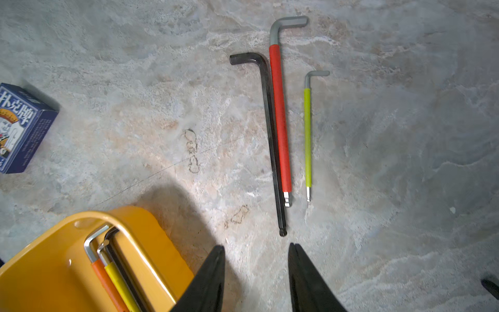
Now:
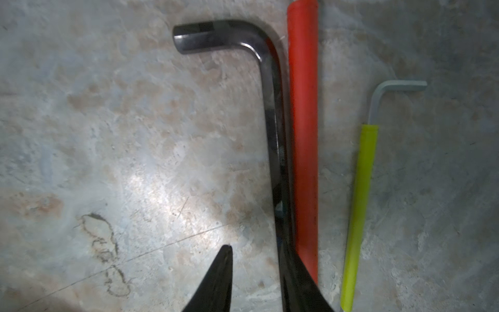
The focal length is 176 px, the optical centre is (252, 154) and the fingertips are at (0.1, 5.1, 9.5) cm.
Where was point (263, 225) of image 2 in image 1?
[263, 137]
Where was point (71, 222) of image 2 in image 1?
[180, 132]
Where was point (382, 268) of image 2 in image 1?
[327, 166]
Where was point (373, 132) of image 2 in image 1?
[308, 91]
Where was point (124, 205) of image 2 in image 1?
[202, 125]
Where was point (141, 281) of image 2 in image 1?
[204, 164]
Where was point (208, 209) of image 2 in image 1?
[238, 128]
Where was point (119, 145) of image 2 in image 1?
[204, 99]
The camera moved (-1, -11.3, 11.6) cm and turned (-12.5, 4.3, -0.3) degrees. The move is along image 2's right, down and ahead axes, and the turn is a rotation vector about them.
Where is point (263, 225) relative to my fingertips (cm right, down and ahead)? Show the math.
In image 1: (263, 137)
Lens distortion: small
Corrected for the turn = (263, 137) rotated by (12.5, -4.3, 0.3) degrees = (250, 97)
Parallax in y = 97 - 225 = -128 px
Pixels from centre = 97 - 154 = -57 px
Depth = (focal length * move down - pixels from centre * move ahead) / parallax = (176 * (-11.3) - (-57) * 11.6) / (-128) = (-1988.8 - (-661.2)) / (-128) = -1327.6 / (-128) = 10.4 cm
Right of the camera ~ 0.7 cm
Down from the camera ~ 3.9 cm
Offset = (right, down, depth) - fingertips = (0.7, 3.9, 10.4) - (0.1, 5.1, 9.5) = (0.6, -1.2, 0.9) cm
Between the fingers? maybe
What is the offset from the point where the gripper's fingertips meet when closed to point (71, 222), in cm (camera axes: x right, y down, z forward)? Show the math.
In image 1: (180, 132)
Lens distortion: small
Corrected for the turn = (180, 132) rotated by (12.5, -4.3, 0.3) degrees = (160, 89)
Parallax in y = 89 - 222 = -133 px
Pixels from centre = 89 - 154 = -65 px
Depth = (focal length * move down - pixels from centre * move ahead) / parallax = (176 * (-11.3) - (-65) * 11.6) / (-133) = (-1988.8 - (-754)) / (-133) = -1234.8 / (-133) = 9.3 cm
Right of the camera ~ -9.7 cm
Down from the camera ~ 3.4 cm
Offset = (right, down, depth) - fingertips = (-9.7, 3.4, 9.3) - (0.1, 5.1, 9.5) = (-9.8, -1.7, -0.2) cm
Between the fingers? no
